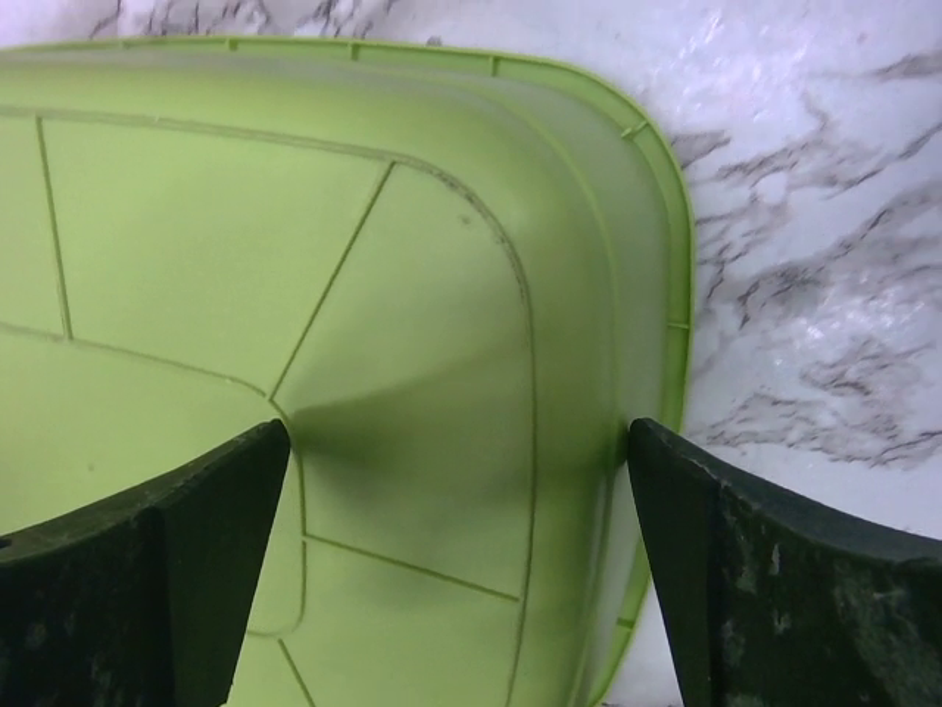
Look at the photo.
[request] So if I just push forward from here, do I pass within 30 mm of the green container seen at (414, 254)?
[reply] nope
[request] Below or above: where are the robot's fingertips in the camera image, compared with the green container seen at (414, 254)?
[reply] below
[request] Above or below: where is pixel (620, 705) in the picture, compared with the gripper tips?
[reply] below
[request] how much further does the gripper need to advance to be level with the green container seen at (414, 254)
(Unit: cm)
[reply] 1.3
